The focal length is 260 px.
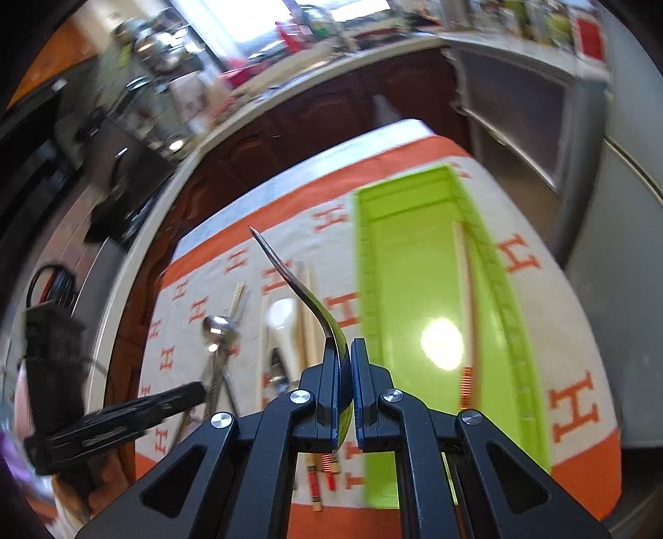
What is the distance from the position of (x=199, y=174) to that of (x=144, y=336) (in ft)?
2.285

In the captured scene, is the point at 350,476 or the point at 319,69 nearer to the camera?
the point at 350,476

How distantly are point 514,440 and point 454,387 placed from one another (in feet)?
0.231

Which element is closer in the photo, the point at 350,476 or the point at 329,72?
the point at 350,476

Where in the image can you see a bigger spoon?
[290, 277]

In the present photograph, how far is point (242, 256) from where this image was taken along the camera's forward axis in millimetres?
401

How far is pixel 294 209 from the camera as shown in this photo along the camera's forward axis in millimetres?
404

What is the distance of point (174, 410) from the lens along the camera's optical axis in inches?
5.36

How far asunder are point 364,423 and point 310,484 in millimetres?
173

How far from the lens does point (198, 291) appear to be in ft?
1.362

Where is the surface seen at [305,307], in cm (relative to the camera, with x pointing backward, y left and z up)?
(-28.1, 4.1, -2.5)

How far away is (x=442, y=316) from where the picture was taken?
0.213m

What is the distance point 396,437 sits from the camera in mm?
66

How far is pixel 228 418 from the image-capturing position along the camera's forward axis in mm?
64

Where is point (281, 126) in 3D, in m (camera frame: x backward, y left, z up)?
(-0.855, 0.245, 0.636)

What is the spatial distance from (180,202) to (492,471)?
1006 millimetres

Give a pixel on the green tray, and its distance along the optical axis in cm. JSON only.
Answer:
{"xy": [398, 256], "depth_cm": 26.6}

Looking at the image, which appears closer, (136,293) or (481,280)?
(481,280)

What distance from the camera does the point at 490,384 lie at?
6.52 inches
